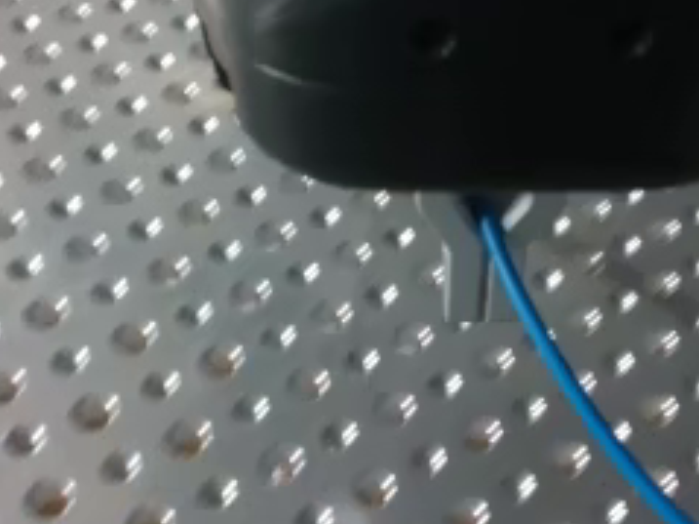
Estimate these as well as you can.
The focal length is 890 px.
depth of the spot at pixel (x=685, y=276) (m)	0.233
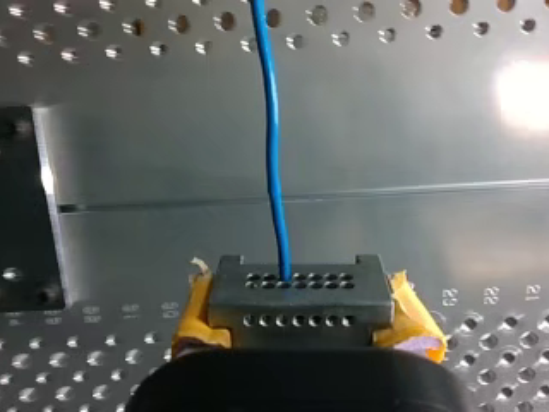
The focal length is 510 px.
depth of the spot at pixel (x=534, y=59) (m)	0.225
